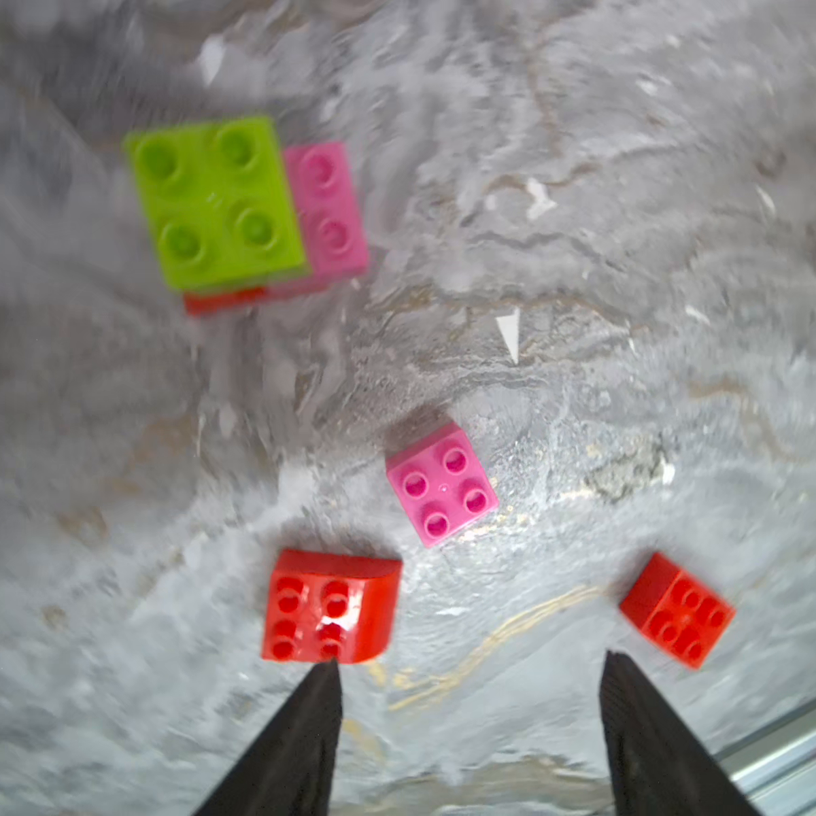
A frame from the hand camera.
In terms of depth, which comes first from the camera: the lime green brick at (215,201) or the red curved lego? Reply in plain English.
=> Between the lime green brick at (215,201) and the red curved lego, the one more in the foreground is the lime green brick.
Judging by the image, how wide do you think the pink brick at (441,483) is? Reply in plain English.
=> Side to side, the width of the pink brick at (441,483) is about 3.1 cm.
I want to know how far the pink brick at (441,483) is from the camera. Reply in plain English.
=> The distance from the camera to the pink brick at (441,483) is 16.4 cm.
